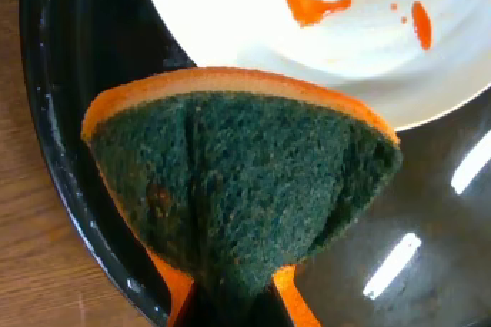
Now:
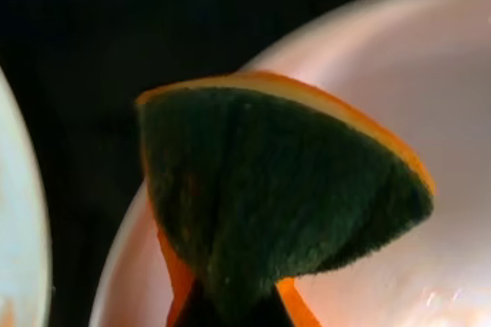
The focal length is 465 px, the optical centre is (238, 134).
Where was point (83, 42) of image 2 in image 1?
out of view
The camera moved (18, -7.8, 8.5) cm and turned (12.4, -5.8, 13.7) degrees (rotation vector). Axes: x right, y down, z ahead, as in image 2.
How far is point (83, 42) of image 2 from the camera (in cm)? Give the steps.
Match in image 1: out of view, so can't triangulate
Depth by eye ~ 12.4 cm
